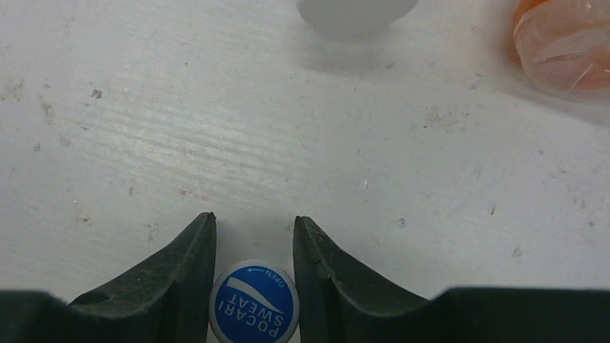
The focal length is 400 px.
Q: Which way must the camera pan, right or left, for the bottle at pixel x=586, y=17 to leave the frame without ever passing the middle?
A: Left.
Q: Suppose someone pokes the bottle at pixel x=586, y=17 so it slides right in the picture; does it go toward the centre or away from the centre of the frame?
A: Away from the centre.
